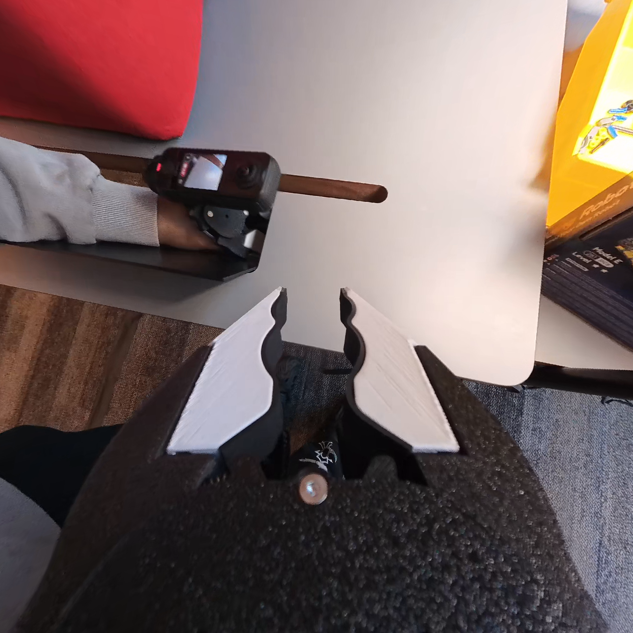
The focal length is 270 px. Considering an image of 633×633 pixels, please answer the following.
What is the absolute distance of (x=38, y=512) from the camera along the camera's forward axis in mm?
175

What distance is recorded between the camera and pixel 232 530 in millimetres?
46

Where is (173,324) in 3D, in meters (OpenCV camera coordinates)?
(-0.582, 0.032, 1.084)

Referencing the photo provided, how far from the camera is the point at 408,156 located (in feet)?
0.913

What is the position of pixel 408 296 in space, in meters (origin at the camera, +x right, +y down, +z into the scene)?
(0.089, -0.019, 0.255)

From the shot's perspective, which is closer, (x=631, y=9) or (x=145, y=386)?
(x=631, y=9)

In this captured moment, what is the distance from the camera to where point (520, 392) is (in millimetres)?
913

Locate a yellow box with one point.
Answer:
[600,120]

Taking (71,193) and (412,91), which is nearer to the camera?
(71,193)

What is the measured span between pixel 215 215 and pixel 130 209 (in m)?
0.081

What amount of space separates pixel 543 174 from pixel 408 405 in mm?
317

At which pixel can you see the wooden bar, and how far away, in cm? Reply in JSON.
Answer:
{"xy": [329, 194], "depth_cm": 29.2}

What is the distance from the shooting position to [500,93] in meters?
0.278

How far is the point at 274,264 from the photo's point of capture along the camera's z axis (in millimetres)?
275

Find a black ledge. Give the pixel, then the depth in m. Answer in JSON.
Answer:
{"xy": [136, 260], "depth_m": 0.231}

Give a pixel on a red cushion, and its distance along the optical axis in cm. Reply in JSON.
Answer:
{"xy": [96, 61], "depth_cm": 22.3}

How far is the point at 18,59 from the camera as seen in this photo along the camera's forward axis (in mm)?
226

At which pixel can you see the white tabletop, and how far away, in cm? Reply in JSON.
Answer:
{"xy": [428, 171], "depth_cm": 27.3}

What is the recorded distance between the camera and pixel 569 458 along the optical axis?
0.867m

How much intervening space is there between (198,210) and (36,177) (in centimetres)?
13.4

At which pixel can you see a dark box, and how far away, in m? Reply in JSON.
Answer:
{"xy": [589, 284], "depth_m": 0.250}

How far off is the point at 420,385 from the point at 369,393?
0.016 m

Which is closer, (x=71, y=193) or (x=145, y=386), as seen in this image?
(x=71, y=193)
